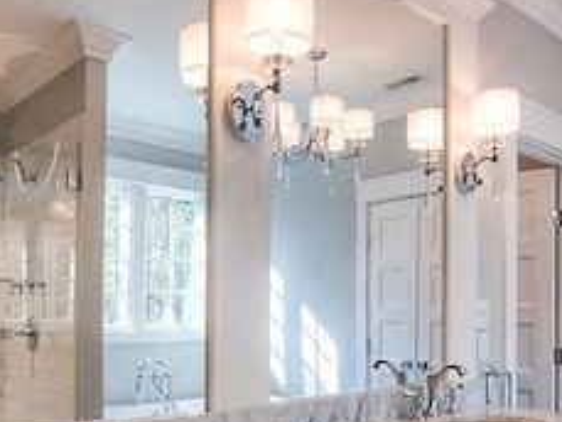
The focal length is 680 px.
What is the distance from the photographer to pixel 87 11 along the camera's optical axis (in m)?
1.75

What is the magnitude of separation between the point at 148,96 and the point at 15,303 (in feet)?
2.10

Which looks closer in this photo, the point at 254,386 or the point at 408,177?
the point at 254,386

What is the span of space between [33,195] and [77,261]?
0.19m

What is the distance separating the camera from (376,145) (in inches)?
99.6

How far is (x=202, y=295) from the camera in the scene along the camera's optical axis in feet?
6.00

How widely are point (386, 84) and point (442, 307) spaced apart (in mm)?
871

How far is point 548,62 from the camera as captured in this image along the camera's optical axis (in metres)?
3.36

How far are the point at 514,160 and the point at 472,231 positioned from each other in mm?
489

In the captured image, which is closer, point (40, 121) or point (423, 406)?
point (40, 121)

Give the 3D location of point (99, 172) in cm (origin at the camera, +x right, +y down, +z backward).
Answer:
(-45, -8, -173)

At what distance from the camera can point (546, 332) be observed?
351 cm

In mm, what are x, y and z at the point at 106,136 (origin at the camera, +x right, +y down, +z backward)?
(-436, -176, -1754)

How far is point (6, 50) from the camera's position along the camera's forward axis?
1.60m

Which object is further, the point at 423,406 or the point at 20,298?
the point at 423,406

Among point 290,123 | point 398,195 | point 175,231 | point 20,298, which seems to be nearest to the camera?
point 20,298

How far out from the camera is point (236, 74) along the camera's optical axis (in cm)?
198

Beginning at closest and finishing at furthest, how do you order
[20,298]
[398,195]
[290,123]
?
[20,298] → [290,123] → [398,195]

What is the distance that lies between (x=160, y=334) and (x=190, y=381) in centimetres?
15

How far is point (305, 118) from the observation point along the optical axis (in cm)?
225

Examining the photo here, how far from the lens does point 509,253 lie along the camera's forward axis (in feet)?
9.83

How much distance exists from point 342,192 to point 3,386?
132 centimetres

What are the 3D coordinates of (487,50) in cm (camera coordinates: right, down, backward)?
(88, -66, -299)
